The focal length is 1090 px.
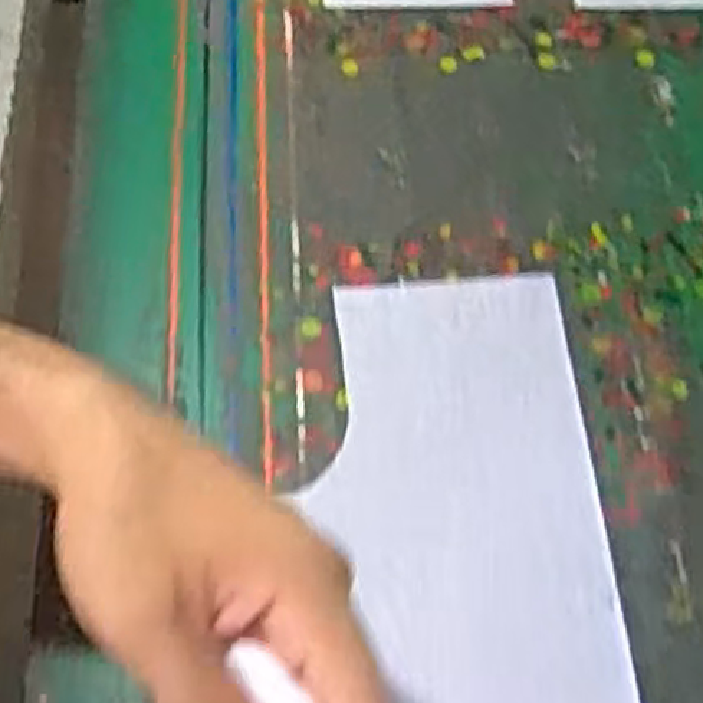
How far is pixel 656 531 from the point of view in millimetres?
501

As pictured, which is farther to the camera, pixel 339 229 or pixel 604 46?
pixel 604 46

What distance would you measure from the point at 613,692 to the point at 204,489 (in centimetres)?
22.5

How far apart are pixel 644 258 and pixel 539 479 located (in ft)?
0.46

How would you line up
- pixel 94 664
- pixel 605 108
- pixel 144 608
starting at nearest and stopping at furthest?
pixel 144 608 < pixel 94 664 < pixel 605 108

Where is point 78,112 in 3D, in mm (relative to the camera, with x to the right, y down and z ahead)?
(-186, -162, 720)

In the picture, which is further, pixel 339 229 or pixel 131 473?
pixel 339 229

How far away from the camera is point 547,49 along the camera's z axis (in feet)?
2.04

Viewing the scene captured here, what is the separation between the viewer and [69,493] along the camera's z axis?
1.116 feet

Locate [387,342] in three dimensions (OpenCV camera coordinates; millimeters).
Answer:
(17, -5, 533)

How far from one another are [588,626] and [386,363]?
14.6cm

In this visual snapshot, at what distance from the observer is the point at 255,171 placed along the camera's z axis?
58.4 centimetres

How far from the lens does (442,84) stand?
1.995ft

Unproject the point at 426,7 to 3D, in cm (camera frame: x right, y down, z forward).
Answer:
(4.5, -20.4, 63.3)

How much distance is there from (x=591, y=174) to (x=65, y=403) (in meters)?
0.34

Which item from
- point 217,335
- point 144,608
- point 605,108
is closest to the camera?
point 144,608

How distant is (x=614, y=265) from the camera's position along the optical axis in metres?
0.56

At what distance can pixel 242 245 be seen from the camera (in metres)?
0.57

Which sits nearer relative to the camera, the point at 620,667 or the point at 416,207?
the point at 620,667

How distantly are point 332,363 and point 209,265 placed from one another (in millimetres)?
89

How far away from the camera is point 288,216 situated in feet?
1.87

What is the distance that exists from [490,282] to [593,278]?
0.05m

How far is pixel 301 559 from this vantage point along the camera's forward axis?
328mm
